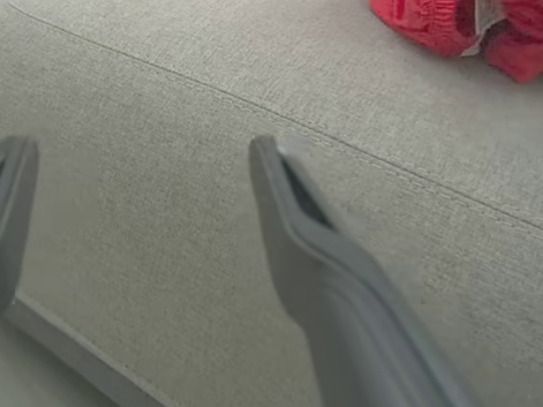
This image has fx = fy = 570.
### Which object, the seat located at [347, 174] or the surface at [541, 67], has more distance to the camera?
The surface at [541, 67].

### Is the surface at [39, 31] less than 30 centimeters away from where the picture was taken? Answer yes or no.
No.

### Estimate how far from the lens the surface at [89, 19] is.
Around 36.0 centimeters.

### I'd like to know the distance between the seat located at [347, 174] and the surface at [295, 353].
Around 10.5 centimeters.

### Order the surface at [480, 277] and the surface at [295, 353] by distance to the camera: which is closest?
The surface at [480, 277].

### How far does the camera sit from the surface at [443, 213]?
Around 29.2 centimeters.

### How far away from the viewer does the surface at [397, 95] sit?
Around 32.8 centimeters.

